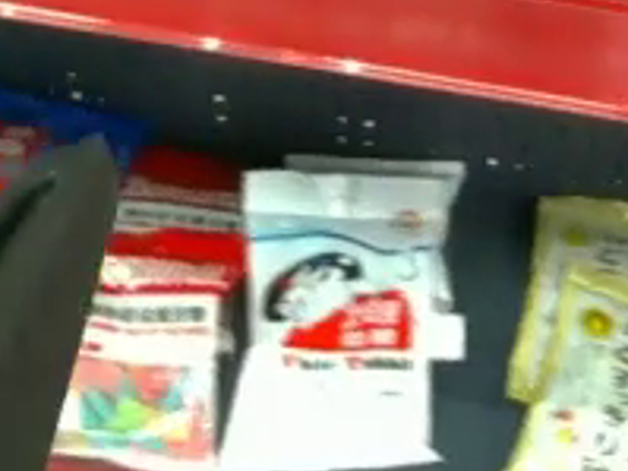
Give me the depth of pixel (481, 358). Around 74.1 cm.
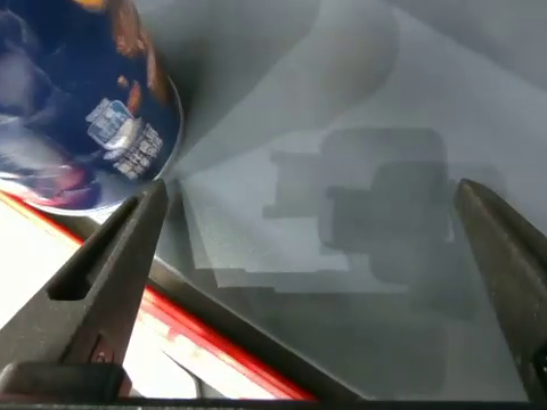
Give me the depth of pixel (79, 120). Around 9.9 cm.
